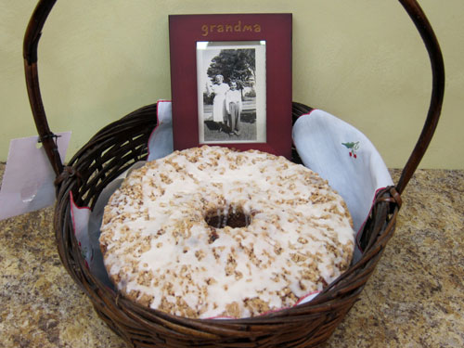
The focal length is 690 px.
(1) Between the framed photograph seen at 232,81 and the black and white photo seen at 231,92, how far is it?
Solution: 14 millimetres
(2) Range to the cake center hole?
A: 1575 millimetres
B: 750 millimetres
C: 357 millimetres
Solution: B
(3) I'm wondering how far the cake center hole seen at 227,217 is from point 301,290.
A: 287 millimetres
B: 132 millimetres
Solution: B
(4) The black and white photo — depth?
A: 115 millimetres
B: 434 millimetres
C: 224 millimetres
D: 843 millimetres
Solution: D
